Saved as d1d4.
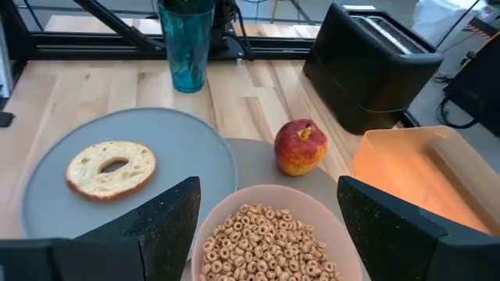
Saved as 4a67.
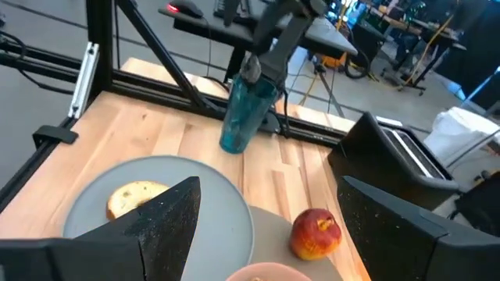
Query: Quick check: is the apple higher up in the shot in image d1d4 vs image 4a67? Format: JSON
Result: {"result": "yes"}
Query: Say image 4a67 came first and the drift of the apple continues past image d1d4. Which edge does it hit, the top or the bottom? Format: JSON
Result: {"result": "the top"}
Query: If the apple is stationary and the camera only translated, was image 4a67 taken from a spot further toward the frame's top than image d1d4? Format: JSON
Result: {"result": "yes"}
